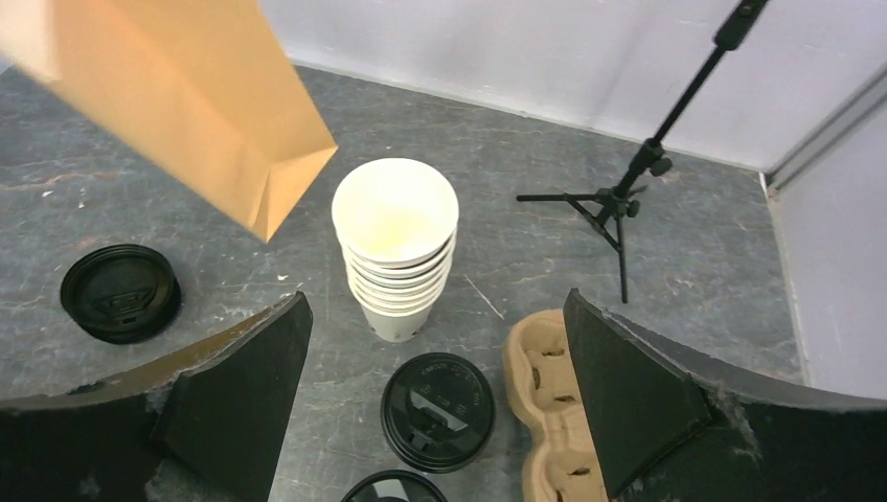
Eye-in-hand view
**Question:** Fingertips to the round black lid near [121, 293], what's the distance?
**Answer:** 42.9 cm

